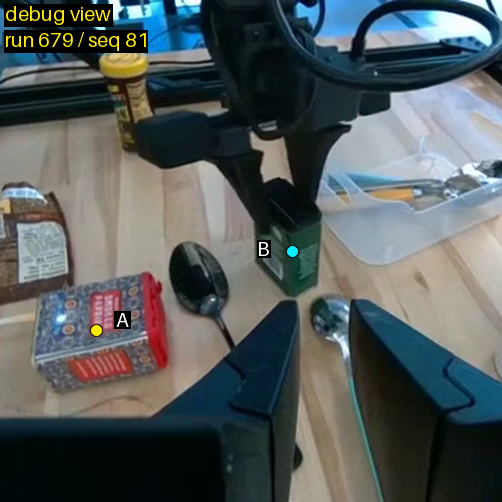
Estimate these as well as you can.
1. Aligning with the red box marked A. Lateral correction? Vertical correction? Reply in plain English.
Needs 14.1 cm to the left and 10.5 cm down to point at the red box marked A.
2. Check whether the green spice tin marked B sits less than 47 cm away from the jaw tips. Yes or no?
yes
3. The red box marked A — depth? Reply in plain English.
30.6 cm.
